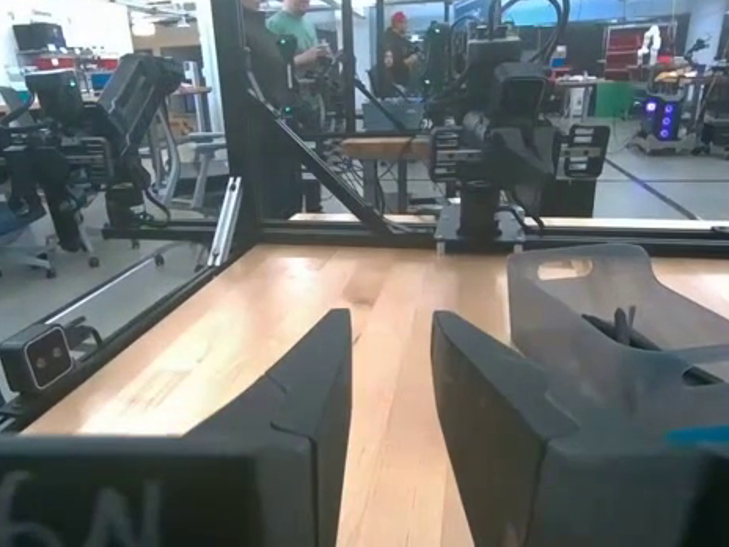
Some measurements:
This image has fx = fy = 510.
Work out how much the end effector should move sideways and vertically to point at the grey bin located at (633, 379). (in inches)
6.9 right and 5.0 down
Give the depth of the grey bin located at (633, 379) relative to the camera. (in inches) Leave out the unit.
12.6
